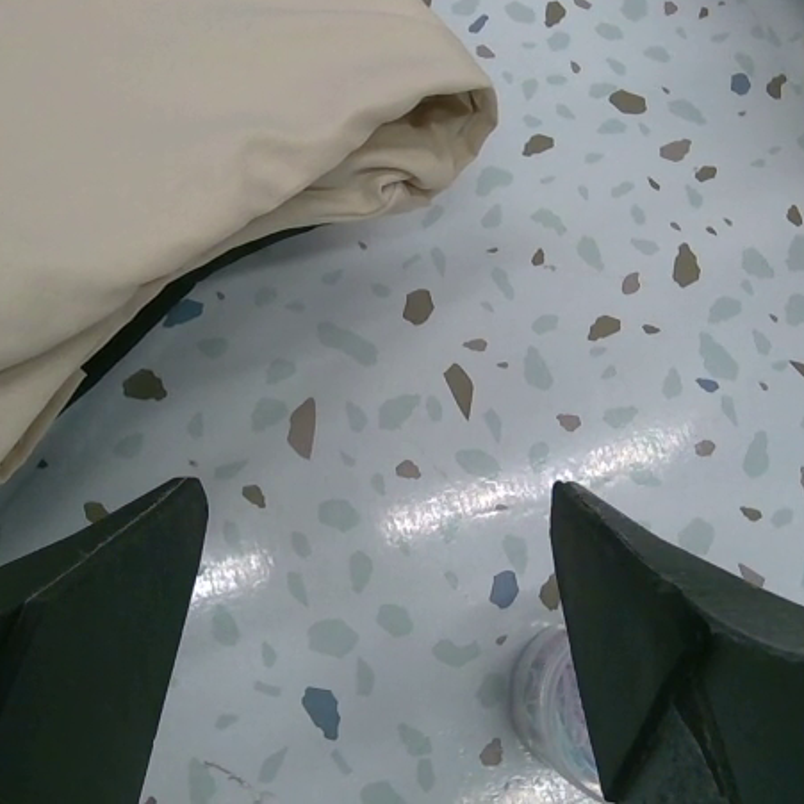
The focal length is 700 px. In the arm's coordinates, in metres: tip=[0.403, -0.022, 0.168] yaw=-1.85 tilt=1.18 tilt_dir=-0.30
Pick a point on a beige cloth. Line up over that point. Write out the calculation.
Beige cloth: pixel (68, 125)
Spot straight below the gripper: (368, 562)
Offset right in the image ≈ -0.081 m
Offset up in the image ≈ 0.095 m
Image right, in the arm's axes = (cos(yaw), sin(yaw)) = (cos(-1.85), sin(-1.85)) = (-0.276, -0.961)
Image up, in the arm's axes = (-sin(yaw), cos(yaw)) = (0.961, -0.276)
Move = offset right · image right + offset up · image up = -0.081 · (-0.276, -0.961) + 0.095 · (0.961, -0.276) = (0.114, 0.052) m
Goal = tip + move = (0.403, -0.022) + (0.114, 0.052) = (0.517, 0.030) m
Length of the move = √(0.114² + 0.052²) = 0.125 m
Lined up already (within 0.02 m)? 0.125 ≥ 0.02, so no
